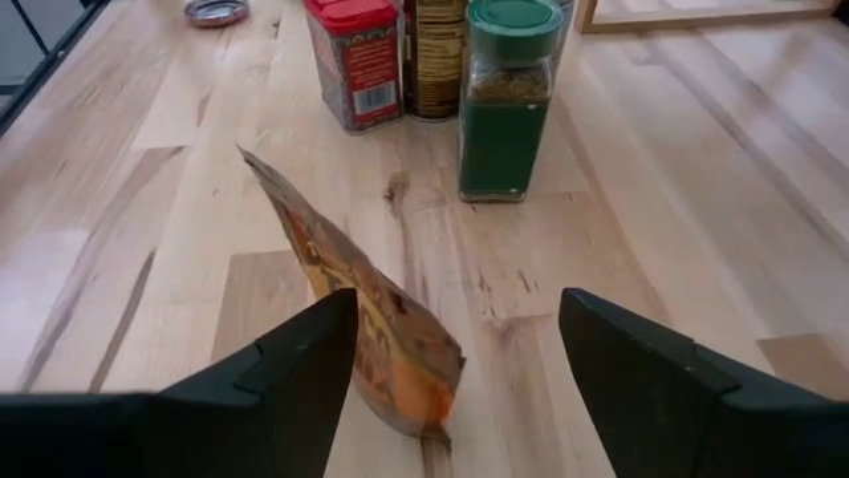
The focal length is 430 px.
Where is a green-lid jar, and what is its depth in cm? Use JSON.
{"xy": [514, 25], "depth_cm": 19.8}
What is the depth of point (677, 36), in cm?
39.3
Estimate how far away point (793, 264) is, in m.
0.235
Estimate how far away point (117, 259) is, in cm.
24.1
